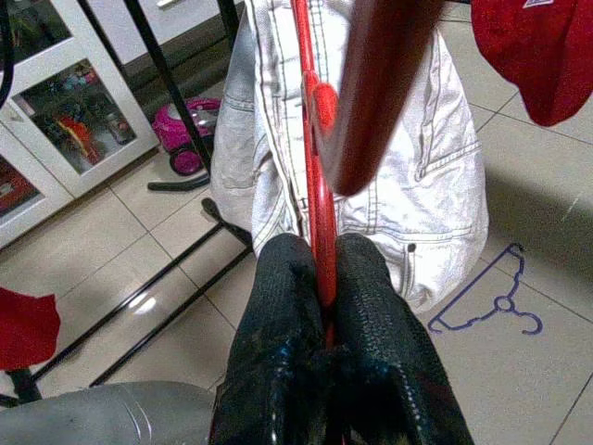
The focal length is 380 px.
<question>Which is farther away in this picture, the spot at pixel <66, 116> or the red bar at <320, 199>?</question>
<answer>the spot at pixel <66, 116></answer>
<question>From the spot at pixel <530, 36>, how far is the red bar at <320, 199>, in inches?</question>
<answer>12.2 inches</answer>
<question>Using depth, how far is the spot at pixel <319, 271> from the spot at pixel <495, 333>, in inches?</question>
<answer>35.7 inches</answer>
